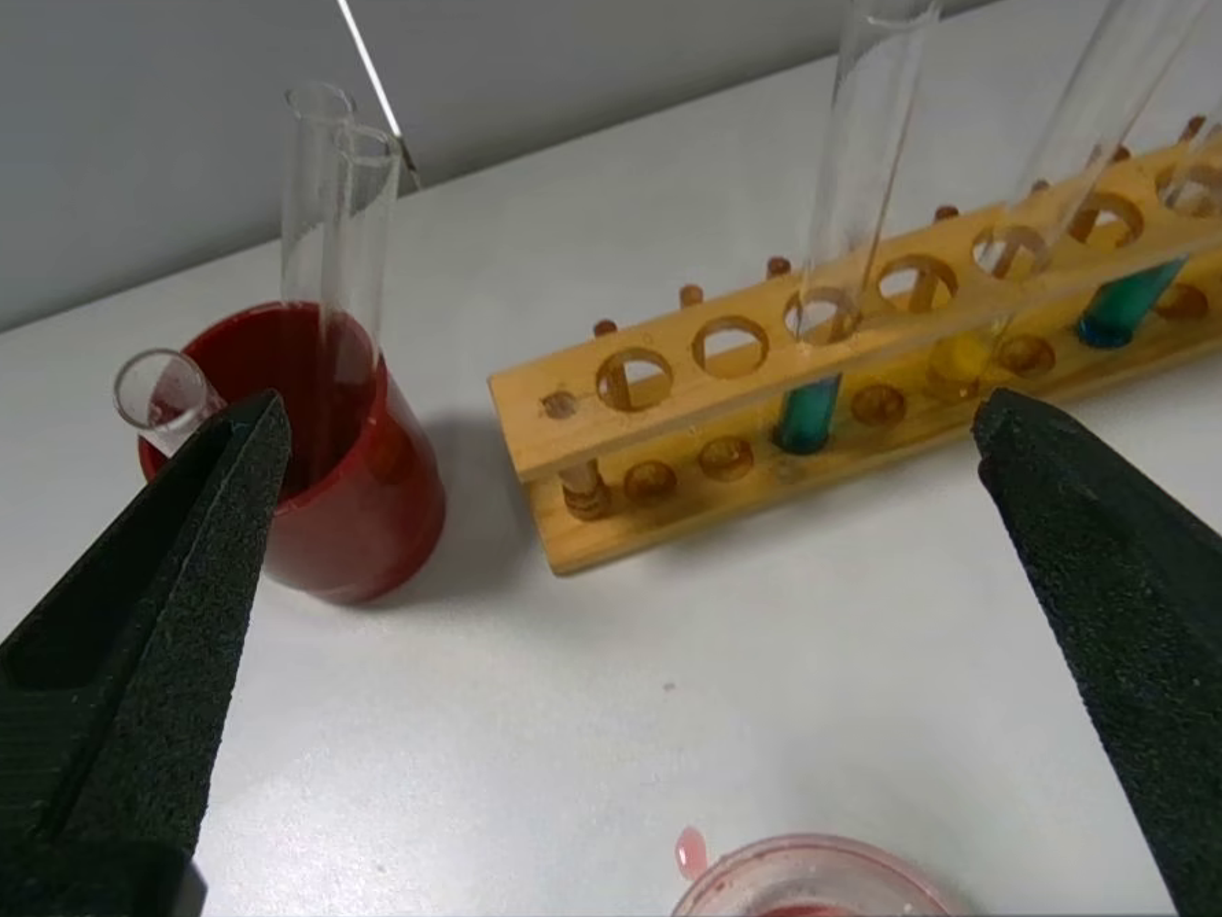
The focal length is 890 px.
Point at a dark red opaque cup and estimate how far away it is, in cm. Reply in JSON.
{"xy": [357, 522], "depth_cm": 28.5}
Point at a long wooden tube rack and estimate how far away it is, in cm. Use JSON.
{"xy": [644, 405], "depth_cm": 27.0}
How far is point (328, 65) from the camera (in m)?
0.381
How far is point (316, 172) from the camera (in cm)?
22.8
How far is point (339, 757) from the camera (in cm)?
30.9
